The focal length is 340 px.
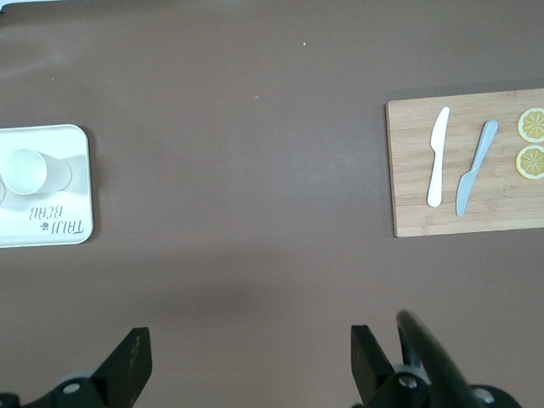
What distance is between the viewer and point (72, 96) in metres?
0.631

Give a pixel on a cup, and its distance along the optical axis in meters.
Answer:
(29, 171), 0.571 meters

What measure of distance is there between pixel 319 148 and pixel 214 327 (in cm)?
38.2

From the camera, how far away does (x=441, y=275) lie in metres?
0.607

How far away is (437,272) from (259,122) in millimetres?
419

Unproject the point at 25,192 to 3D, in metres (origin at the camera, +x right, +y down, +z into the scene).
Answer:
(-0.410, -0.020, 0.562)

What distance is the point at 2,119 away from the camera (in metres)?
0.637

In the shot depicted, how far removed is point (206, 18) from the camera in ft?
2.026

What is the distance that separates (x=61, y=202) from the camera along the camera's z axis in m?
0.633

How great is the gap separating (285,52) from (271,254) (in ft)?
1.201

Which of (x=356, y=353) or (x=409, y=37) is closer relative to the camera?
(x=356, y=353)

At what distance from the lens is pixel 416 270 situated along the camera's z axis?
609 millimetres

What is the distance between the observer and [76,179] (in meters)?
0.631

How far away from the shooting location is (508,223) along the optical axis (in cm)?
59.1

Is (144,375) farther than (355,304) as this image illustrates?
No

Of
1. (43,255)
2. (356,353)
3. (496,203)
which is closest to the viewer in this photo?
(356,353)

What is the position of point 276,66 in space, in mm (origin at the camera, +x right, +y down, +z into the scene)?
(8, -248, 614)

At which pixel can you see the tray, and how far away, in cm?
[43,232], 63.6 cm

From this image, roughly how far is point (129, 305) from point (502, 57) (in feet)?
2.661
